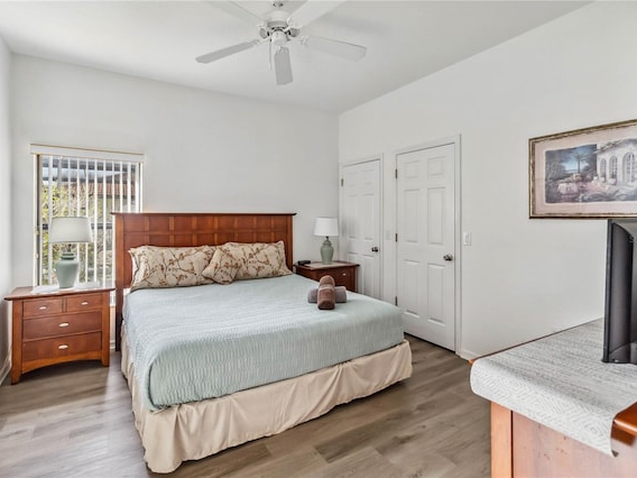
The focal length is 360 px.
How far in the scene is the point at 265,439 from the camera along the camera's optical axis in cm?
209

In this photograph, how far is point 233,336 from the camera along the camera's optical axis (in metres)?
2.04

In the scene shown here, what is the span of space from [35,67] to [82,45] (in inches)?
25.0

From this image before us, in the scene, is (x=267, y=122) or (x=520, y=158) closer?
(x=520, y=158)

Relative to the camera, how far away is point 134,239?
11.6 ft

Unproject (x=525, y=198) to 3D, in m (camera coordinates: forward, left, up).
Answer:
(2.86, -1.64, 0.32)

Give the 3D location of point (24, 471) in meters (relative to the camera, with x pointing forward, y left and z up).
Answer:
(1.78, 1.50, -1.18)

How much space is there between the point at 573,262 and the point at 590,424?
209 cm

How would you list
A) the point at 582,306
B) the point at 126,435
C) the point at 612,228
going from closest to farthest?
the point at 612,228
the point at 126,435
the point at 582,306

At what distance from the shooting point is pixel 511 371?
1072mm

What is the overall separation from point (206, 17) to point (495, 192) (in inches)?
104

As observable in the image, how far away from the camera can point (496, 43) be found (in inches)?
118

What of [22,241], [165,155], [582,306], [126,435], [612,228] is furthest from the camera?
[165,155]

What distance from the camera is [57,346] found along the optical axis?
2.85m

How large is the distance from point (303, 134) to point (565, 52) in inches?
112

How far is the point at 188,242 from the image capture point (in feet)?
12.5

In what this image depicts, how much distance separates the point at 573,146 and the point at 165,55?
131 inches

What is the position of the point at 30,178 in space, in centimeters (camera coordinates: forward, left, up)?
(314, 258, 54)

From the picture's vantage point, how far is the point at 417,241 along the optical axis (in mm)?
3832

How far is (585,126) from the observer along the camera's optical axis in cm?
251

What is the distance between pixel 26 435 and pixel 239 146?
320 cm

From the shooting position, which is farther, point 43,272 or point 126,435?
point 43,272

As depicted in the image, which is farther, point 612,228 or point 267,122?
point 267,122
